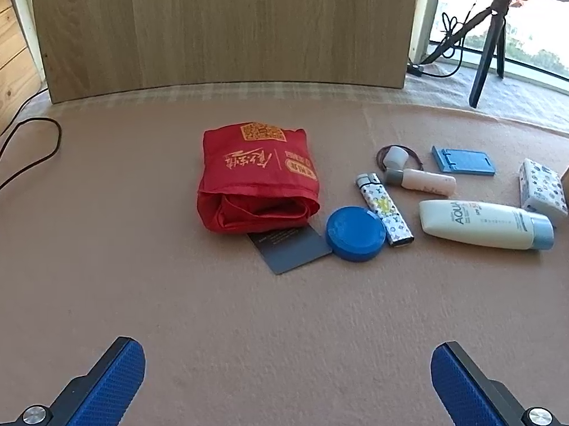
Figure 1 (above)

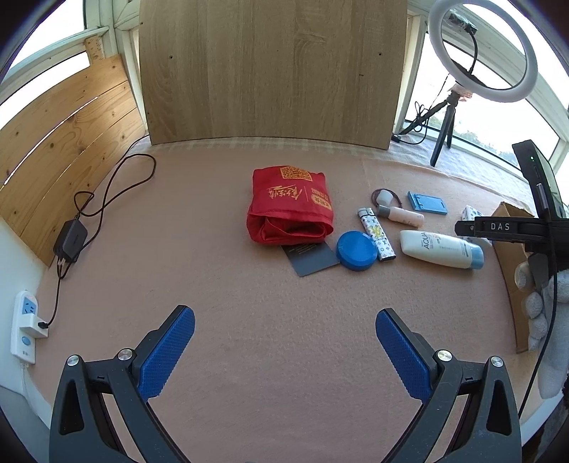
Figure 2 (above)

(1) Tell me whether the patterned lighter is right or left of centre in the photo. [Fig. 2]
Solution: Right.
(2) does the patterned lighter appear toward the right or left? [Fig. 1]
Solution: Right.
